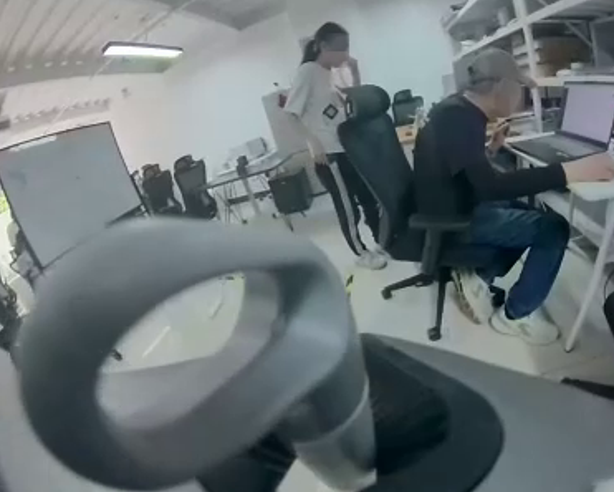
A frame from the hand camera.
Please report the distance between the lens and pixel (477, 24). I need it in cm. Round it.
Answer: 184
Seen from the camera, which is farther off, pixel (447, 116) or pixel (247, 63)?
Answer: pixel (247, 63)
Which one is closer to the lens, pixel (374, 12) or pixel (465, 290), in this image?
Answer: pixel (465, 290)
